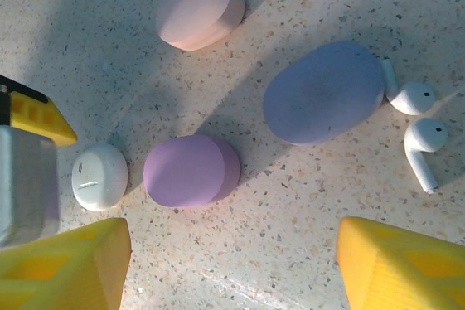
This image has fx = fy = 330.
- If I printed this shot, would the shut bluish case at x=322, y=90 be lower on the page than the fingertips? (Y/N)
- N
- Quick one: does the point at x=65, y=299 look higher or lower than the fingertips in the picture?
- lower
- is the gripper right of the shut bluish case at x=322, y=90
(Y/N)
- N
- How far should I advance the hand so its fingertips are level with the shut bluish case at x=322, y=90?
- ~7.1 cm
